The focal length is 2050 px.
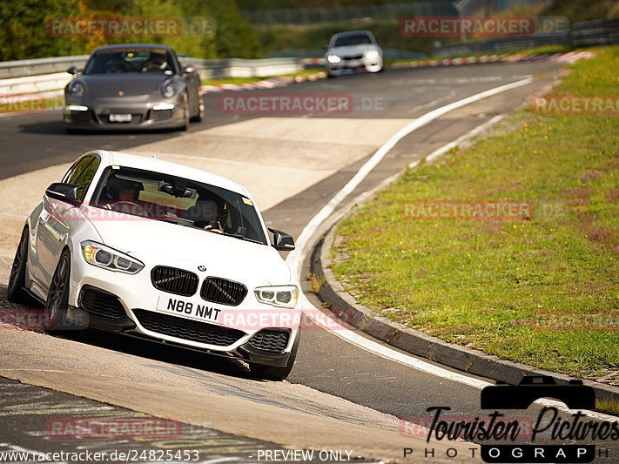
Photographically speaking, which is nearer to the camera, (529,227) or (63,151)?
(529,227)

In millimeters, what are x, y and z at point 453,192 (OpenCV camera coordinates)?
(2472, -674, 35287)

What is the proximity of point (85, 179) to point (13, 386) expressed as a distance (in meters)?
6.83

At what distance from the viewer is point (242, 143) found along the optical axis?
145 ft

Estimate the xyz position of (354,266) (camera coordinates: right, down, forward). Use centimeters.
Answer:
(60, 46, 2705)

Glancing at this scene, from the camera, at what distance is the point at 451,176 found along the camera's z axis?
38100 mm

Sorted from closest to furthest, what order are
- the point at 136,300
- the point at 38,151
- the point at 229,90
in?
1. the point at 136,300
2. the point at 38,151
3. the point at 229,90

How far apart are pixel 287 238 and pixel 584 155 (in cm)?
2142

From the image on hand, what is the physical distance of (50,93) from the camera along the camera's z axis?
6079 cm

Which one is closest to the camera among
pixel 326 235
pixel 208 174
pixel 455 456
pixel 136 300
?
pixel 455 456

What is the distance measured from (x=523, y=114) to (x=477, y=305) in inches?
1132

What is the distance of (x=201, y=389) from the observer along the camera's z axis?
1447 cm

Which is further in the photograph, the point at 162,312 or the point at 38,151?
the point at 38,151

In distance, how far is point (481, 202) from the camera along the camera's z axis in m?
33.6

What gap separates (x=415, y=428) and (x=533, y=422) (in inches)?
41.7

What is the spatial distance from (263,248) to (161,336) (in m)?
2.41

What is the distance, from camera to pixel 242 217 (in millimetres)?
19264

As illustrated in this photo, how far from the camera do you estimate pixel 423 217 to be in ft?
107

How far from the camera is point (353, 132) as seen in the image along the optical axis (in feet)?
159

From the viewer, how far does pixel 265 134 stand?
46810mm

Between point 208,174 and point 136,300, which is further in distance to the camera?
point 208,174

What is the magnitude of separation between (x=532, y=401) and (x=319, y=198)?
20818 mm

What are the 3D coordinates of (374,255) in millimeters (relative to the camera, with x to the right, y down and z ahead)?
(898, 323, 28205)
